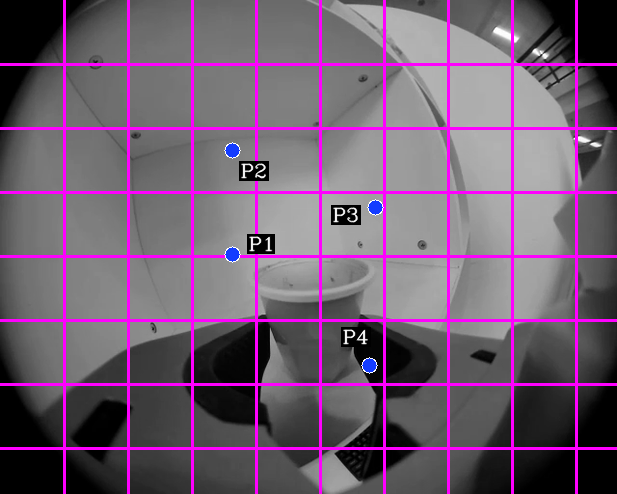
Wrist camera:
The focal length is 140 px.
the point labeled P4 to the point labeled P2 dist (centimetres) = 32.8
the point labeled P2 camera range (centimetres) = 22.0
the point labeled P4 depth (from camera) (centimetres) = 5.1
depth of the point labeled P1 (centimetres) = 23.2
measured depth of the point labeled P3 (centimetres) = 24.6
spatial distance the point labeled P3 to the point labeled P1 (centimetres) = 26.5
